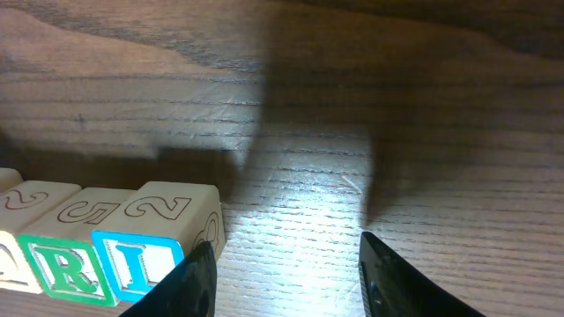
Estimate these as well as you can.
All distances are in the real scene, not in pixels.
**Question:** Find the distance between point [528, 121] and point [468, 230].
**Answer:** Approx. 39 millimeters.

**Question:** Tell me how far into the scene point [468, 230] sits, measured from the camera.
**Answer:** Approx. 96 millimeters.

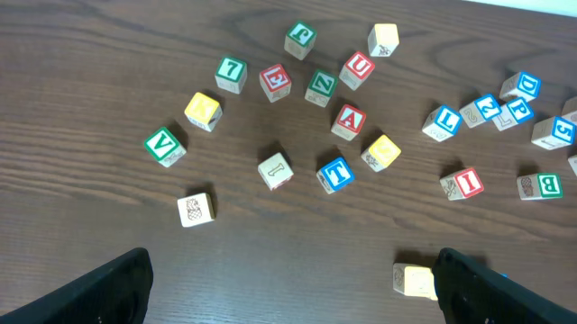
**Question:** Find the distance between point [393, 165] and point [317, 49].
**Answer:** Approx. 188 millimeters.

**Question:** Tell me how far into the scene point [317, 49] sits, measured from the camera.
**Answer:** Approx. 403 millimeters.

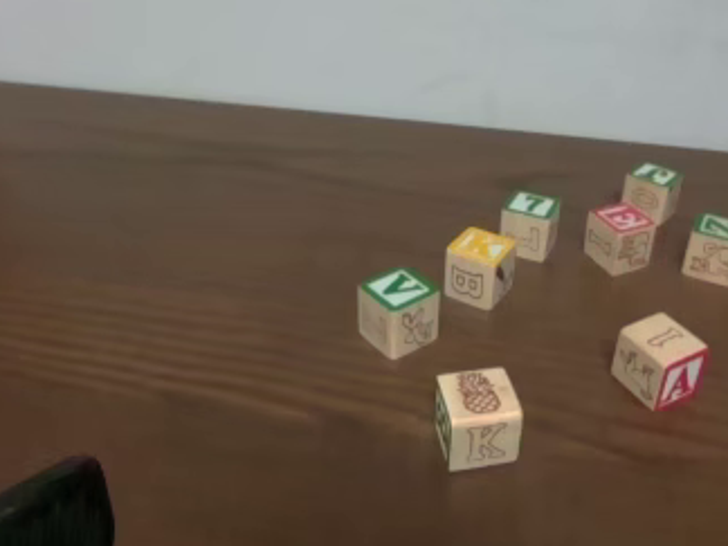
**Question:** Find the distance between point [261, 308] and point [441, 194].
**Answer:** Approx. 168 millimeters.

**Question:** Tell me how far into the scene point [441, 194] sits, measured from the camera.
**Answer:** Approx. 510 millimeters.

